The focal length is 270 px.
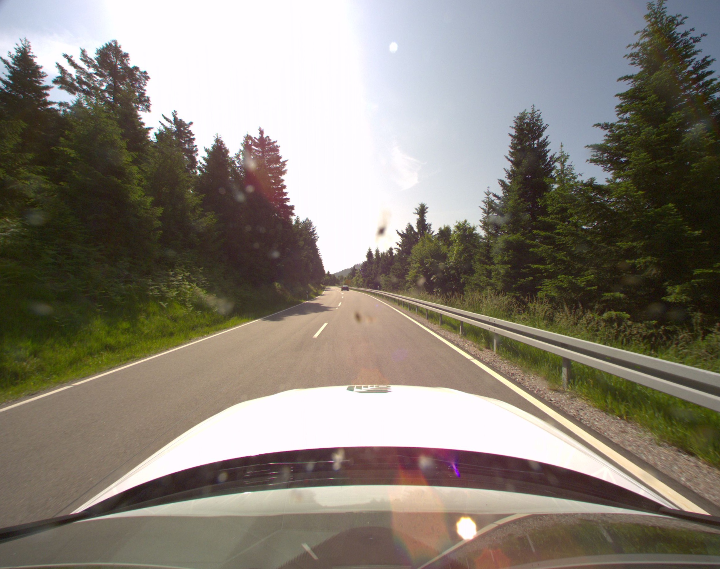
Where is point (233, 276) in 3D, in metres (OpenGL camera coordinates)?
(-10.03, 0.49, -20.51)

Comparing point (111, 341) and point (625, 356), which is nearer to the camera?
point (625, 356)

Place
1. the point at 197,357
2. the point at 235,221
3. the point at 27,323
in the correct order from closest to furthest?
the point at 197,357
the point at 27,323
the point at 235,221

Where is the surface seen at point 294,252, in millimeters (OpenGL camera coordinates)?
(-10220, 4292, -39289)

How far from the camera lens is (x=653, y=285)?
1049 cm

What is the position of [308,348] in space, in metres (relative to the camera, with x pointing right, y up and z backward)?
(-1.38, -1.58, -6.60)

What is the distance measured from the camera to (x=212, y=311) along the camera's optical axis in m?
14.0

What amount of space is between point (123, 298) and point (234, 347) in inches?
230

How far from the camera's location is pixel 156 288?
11.8m

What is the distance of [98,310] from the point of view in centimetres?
863

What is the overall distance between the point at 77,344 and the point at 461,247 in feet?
89.9

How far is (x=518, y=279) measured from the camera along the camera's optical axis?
52.5 feet

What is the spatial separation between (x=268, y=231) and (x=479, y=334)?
21.7 metres

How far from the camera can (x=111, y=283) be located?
9.73 metres

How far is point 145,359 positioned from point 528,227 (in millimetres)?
20682

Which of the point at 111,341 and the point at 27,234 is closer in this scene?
the point at 111,341

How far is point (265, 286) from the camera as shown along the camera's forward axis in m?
26.4

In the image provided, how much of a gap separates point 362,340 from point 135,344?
726cm

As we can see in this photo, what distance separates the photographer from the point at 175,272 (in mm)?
14010

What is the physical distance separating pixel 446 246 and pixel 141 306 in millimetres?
30839

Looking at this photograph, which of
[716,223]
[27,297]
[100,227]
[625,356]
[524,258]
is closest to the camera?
[625,356]

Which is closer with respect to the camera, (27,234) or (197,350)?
(197,350)

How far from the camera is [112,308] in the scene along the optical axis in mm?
9214
